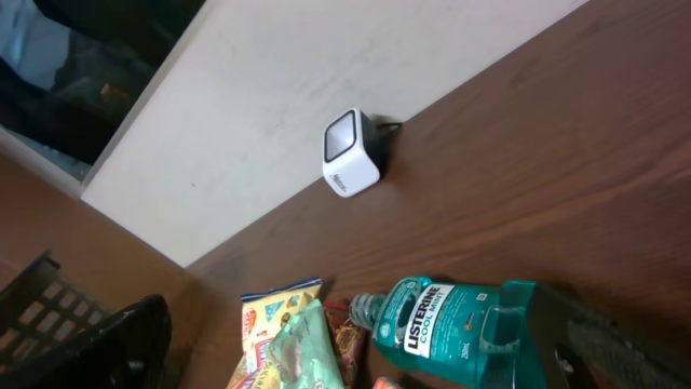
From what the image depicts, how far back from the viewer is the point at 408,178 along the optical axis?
477 millimetres

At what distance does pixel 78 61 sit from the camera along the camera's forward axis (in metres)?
0.737

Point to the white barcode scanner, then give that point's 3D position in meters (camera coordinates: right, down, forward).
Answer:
[351,155], at (0.013, -0.056, 0.522)

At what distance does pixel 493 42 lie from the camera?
1.671 ft

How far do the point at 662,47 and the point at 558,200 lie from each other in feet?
0.594

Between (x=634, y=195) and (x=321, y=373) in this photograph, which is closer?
(x=634, y=195)

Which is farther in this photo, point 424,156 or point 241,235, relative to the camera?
point 241,235

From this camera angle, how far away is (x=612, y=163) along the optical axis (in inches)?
10.55

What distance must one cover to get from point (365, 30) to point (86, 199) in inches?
34.82

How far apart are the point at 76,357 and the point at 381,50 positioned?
1.833 feet

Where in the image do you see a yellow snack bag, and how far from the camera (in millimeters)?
(273,311), 413 millimeters

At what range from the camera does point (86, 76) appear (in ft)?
2.478

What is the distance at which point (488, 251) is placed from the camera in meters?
0.297

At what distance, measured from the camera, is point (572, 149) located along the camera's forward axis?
30.5cm

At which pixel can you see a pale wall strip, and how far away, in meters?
(270,97), 0.644 meters

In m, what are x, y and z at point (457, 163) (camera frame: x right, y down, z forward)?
(0.137, -0.035, 0.419)

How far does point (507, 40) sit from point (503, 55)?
2.1 cm

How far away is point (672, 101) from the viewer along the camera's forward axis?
0.878ft

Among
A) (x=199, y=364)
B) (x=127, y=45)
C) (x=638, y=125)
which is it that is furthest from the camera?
(x=127, y=45)

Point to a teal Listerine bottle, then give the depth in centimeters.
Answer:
(454, 323), 23.2 centimeters

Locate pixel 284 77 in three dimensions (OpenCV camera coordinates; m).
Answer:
(-0.101, -0.202, 0.612)

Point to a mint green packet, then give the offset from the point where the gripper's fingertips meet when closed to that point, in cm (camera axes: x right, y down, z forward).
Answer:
(308, 357), offset (-2.9, 10.6, 20.6)
